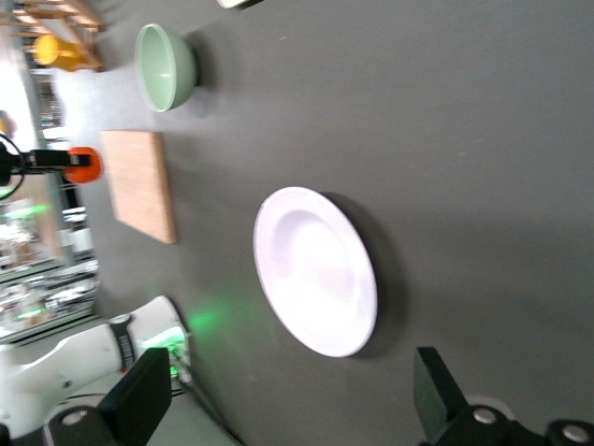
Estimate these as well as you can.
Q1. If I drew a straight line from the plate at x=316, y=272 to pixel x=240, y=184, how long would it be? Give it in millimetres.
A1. 203 mm

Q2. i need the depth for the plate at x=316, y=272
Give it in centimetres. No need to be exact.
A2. 55 cm

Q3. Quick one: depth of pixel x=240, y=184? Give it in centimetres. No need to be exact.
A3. 66 cm

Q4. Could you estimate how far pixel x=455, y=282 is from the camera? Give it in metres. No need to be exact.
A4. 0.40 m

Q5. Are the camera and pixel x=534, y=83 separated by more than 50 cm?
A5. Nope

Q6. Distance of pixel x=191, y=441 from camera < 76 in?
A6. Yep

